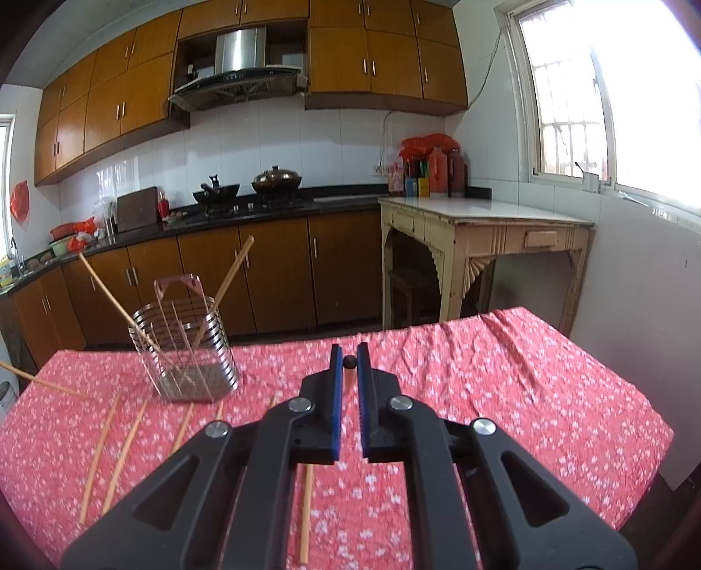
From this vantage point, how far off is the spot at pixel <520, 418>? Report lengths in metres. Digits only. 0.27
Camera-to-spot at pixel <281, 268> range? Report lengths in metres. Digits only. 1.45
Compare the spot at pixel <393, 437> with the spot at pixel <353, 476>: which one is closer to the camera? spot at pixel <393, 437>
Tell me how far into the scene the spot at pixel <249, 277> sits, measured from the camera. Report lengths in metres. Digits only. 1.43
Please tell me the depth of the spot at pixel <320, 277> as seen from the camera. Report lengths in metres. Digits only. 1.52
How far off is the spot at pixel <346, 125> from whoever took this picture? Report lengths in metres. Digits only. 1.74
If you stretched a string from the spot at pixel <249, 277> straight to the spot at pixel <393, 437>, how long would it be? Report lengths in metres. Digits only. 1.48
